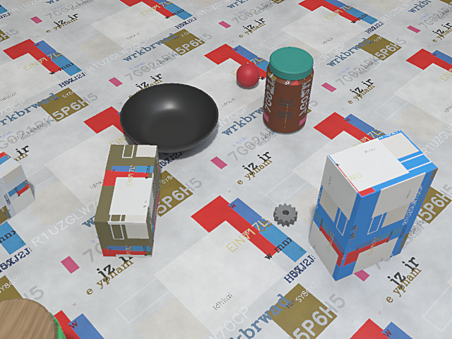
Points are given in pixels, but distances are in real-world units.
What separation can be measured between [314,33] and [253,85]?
0.682 feet

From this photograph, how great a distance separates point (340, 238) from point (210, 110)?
31.5cm

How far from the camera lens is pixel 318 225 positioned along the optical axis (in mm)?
665

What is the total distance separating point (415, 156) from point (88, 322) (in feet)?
1.351

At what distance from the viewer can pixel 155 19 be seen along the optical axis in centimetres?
105.3

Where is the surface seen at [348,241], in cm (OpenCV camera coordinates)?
(13.6, 8.0, 60.8)

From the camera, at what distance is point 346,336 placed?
2.046 ft

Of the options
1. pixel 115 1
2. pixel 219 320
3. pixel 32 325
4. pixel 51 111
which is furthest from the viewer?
pixel 115 1

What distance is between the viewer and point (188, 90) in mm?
863

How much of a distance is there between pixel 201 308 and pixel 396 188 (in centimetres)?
26.2

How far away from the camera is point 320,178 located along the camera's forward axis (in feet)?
2.575

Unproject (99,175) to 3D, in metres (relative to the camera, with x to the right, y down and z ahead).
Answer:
(-0.180, 0.009, 0.783)

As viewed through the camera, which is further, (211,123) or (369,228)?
(211,123)

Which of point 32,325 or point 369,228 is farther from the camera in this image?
point 369,228

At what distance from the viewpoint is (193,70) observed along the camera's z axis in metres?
0.949

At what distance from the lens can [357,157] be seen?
0.588 metres

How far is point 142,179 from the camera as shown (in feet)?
2.234

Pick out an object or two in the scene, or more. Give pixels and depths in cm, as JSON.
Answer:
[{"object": "box", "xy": [128, 201], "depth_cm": 65.6}, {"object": "ball", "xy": [248, 75], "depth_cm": 89.0}]
